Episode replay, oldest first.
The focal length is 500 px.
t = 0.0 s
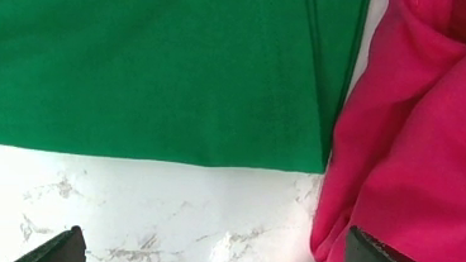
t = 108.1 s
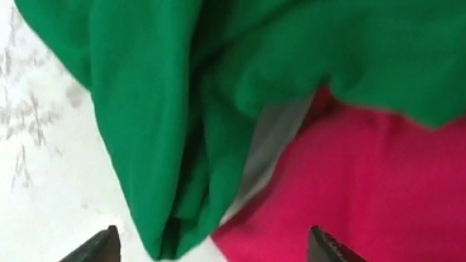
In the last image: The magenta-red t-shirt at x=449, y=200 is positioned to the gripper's right.
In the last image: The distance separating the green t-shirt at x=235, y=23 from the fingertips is 0.076 m.
